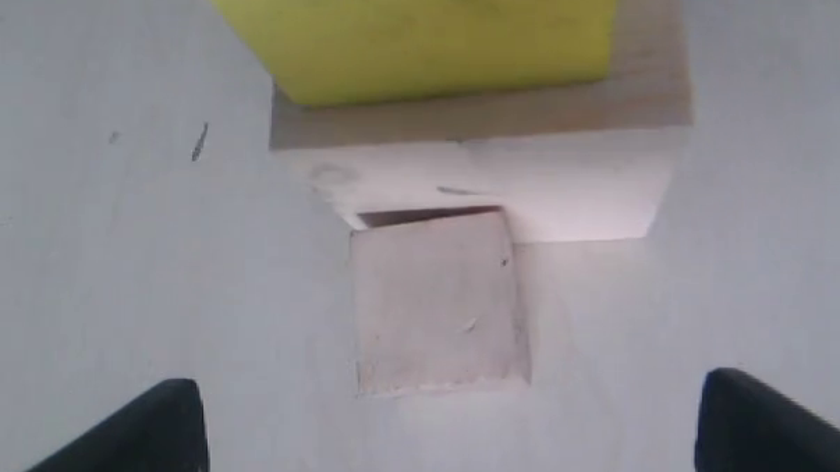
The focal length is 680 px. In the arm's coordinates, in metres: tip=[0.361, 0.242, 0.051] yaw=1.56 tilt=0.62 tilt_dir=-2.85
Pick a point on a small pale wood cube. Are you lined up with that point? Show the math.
Small pale wood cube: pixel (438, 295)
Going straight down, the gripper lands at: (500, 414)
Error right in the image ≈ -0.010 m
Error up in the image ≈ 0.028 m
Image right, in the arm's axes = (cos(yaw), sin(yaw)) = (cos(1.56), sin(1.56)) = (0.011, 1.000)
Image up, in the arm's axes = (-sin(yaw), cos(yaw)) = (-1.000, 0.011)
Move = error right × image right + error up × image up = -0.010 × (0.011, 1.000) + 0.028 × (-1.000, 0.011) = (-0.028, -0.010) m
Target = tip + move = (0.361, 0.242) + (-0.028, -0.010) = (0.333, 0.232) m
Length of the move = √((-0.028)² + (-0.010)²) = 0.030 m
Lined up (within 0.02 m)? 0.030 ≥ 0.02, so no
